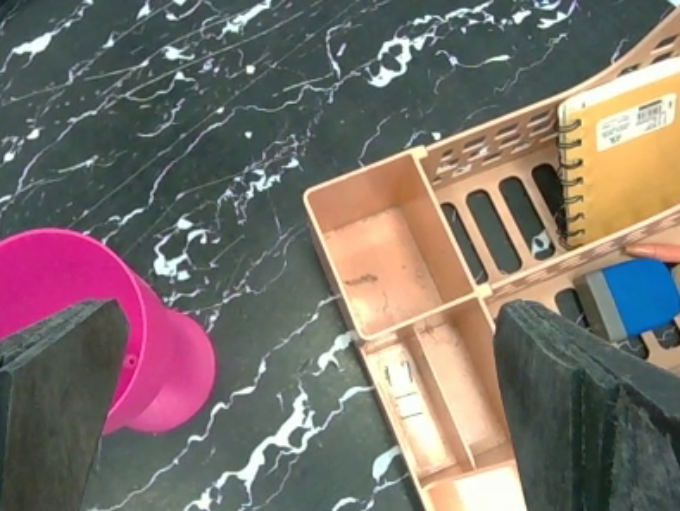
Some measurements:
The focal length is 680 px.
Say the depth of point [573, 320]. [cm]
around 42.2cm

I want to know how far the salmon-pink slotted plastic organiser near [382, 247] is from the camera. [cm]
around 43.1cm

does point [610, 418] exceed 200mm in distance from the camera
no

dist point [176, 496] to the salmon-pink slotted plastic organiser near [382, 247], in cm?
around 19.3cm

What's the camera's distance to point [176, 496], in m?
around 0.402m

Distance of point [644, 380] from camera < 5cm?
no

